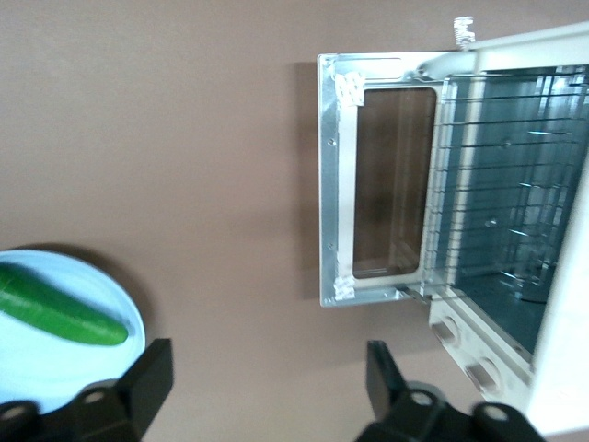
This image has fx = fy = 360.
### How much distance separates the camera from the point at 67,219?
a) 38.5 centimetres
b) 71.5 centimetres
a

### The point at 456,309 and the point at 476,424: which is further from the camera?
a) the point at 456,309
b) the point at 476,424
a

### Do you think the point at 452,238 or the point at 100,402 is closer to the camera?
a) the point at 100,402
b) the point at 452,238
a

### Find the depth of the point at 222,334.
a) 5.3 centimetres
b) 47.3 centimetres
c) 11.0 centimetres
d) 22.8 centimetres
b

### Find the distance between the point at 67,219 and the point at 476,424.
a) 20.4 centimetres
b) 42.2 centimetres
b

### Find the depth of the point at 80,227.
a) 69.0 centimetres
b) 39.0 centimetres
b

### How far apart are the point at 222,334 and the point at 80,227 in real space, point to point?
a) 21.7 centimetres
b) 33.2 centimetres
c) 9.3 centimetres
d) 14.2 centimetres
a

